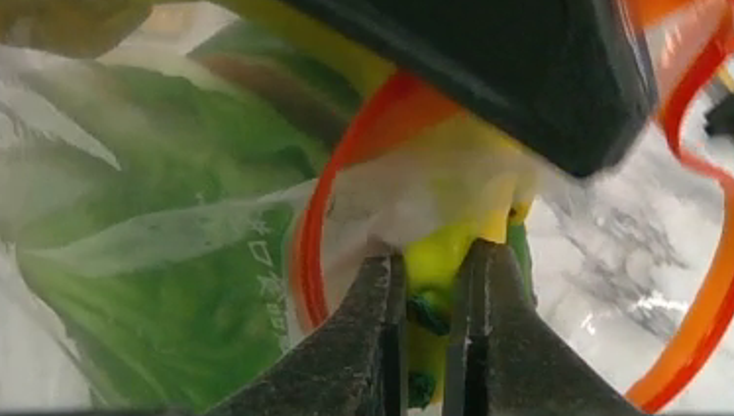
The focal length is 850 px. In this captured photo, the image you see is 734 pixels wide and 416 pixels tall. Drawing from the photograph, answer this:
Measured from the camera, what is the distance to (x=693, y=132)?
1.652 ft

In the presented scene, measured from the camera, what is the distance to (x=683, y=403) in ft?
1.305

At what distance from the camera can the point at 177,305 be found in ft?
0.639

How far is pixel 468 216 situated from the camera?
14.2 centimetres

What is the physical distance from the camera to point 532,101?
105mm

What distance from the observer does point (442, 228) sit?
0.143 meters

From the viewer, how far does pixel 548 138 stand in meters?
0.104

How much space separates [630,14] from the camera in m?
0.106

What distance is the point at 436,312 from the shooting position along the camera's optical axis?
0.421 feet

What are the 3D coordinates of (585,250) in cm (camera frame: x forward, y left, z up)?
(44.9, -11.8, -2.3)
